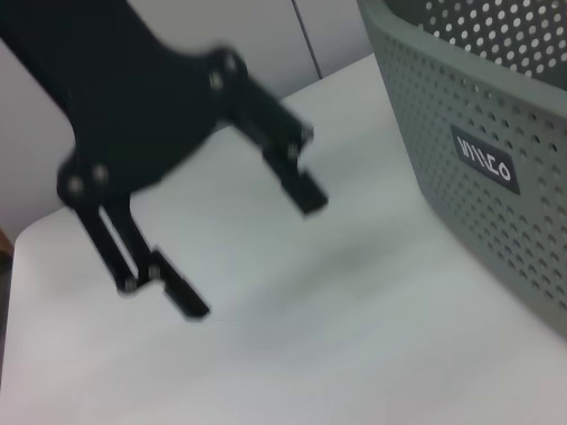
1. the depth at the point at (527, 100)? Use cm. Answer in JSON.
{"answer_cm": 24.9}
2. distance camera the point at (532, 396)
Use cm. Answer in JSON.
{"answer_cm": 32.6}
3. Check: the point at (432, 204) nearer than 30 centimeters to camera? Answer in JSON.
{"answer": false}
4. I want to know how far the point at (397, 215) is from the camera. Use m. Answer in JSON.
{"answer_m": 0.485}
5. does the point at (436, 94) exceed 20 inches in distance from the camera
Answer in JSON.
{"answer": false}
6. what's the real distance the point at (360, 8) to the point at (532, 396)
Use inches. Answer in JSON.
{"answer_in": 9.0}
